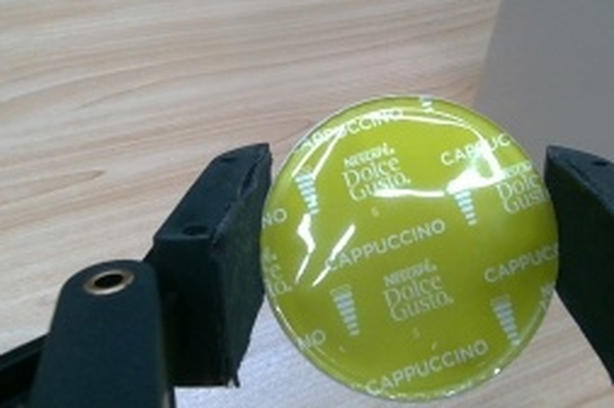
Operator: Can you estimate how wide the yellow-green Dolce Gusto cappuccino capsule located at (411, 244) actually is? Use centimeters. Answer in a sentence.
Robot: Width-wise, the yellow-green Dolce Gusto cappuccino capsule located at (411, 244) comes in at 5.0 cm.
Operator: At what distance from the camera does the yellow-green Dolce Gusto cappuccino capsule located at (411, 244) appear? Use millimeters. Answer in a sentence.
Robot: The z-distance from the camera to the yellow-green Dolce Gusto cappuccino capsule located at (411, 244) is 82 mm.
